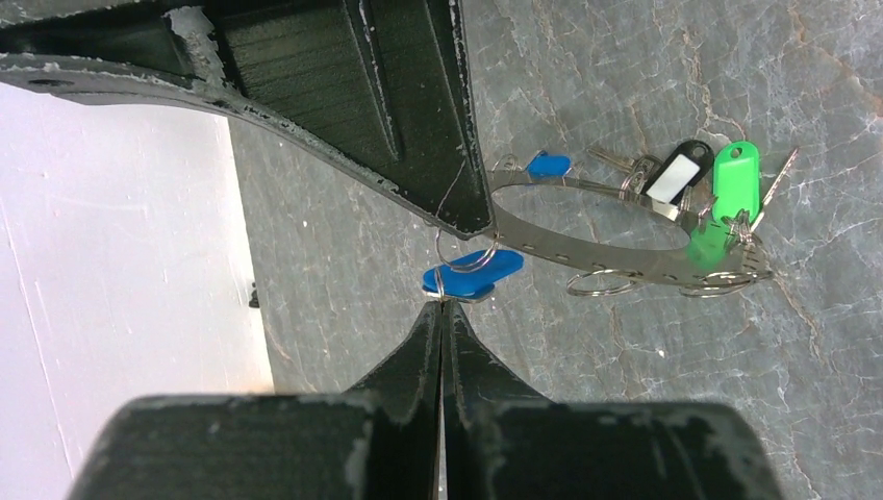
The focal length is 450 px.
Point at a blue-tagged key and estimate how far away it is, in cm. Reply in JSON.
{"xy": [464, 285], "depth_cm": 15.7}
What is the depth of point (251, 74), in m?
0.109
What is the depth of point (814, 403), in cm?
24.4
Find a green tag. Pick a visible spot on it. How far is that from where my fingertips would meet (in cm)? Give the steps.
Where the fingertips would meet: at (442, 308), depth ≈ 14.9 cm
Green tag: at (737, 161), depth ≈ 23.2 cm
Forward = object depth - fingertip depth = 23.2 - 14.9 = 8.3 cm
Right of the fingertips ≈ 15.2 cm
Down from the fingertips ≈ -6.5 cm
Straight-line distance = sqrt(forward^2 + right^2 + down^2) = sqrt(8.3^2 + 15.2^2 + (-6.5)^2) = 18.5 cm
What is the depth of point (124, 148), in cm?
53.8
